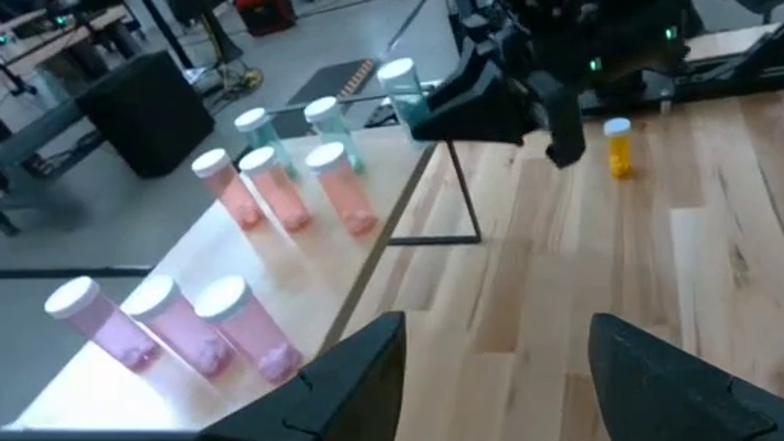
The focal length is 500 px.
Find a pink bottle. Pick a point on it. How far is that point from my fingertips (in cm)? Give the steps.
Where the fingertips would meet: at (507, 337), depth: about 11.0 cm
Pink bottle: at (78, 305), depth: about 26.8 cm
Forward = object depth - fingertip depth = 26.8 - 11.0 = 15.8 cm
Right of the fingertips: about -22.1 cm
Down from the fingertips: about 1.1 cm
Total distance = sqrt(forward^2 + right^2 + down^2) = sqrt(15.8^2 + (-22.1)^2 + 1.1^2) = 27.2 cm
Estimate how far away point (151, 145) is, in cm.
299.5
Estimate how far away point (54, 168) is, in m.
3.07
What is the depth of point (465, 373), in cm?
41.4
